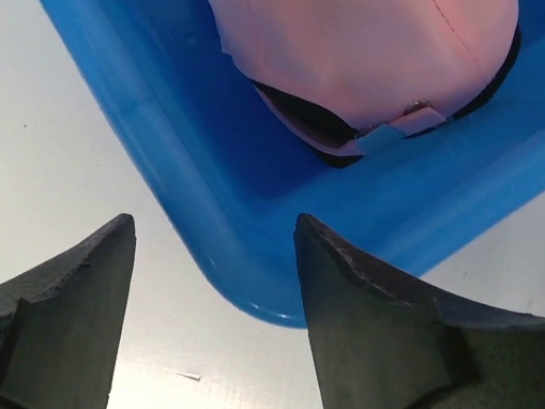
**Along the approach axis only, how far from the fingertips to the pink hat? A rough figure will do.**
3 inches

